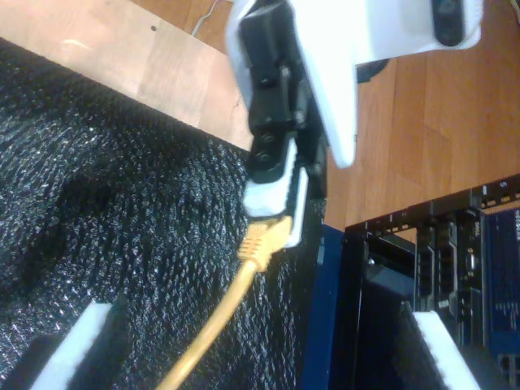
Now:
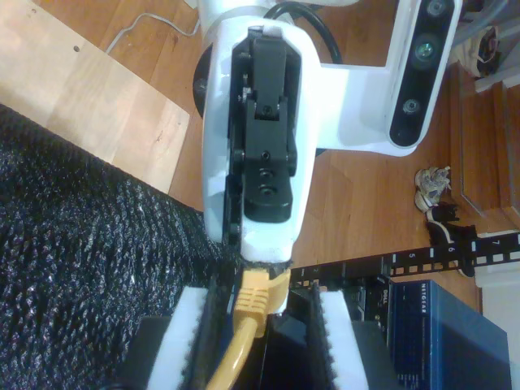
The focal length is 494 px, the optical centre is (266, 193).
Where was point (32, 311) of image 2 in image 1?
[139, 259]
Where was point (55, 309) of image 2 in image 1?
[158, 258]
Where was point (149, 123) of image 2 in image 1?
[228, 89]
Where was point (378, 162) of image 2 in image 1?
[477, 117]
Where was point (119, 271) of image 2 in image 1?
[211, 223]
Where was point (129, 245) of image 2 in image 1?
[217, 199]
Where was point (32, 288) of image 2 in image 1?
[137, 239]
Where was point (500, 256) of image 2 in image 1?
out of view
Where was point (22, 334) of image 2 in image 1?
[131, 279]
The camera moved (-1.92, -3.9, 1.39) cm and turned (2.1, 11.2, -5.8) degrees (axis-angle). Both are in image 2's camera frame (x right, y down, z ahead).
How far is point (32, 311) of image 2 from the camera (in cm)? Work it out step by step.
Same point in image 1: (139, 259)
Lens distortion: small
Corrected for the turn = (139, 259) rotated by (-2.1, -11.2, 5.8) degrees = (21, 264)
Parallax in y = 264 - 311 = -47 px
Pixels from centre = 264 - 193 = 71 px
Depth = (focal length · move down - pixels from centre · move ahead) / parallax = (494 · (-3.9) - 71 · 1.39) / (-47) = (-1926.6 - 98.69) / (-47) = -2025.29 / (-47) = 43.1 cm
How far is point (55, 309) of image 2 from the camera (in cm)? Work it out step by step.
Same point in image 1: (158, 258)
Lens distortion: small
Corrected for the turn = (158, 258) rotated by (-2.1, -11.2, 5.8) degrees = (42, 264)
Parallax in y = 264 - 309 = -45 px
Pixels from centre = 264 - 193 = 71 px
Depth = (focal length · move down - pixels from centre · move ahead) / parallax = (494 · (-3.9) - 71 · 1.39) / (-45) = (-1926.6 - 98.69) / (-45) = -2025.29 / (-45) = 45.0 cm
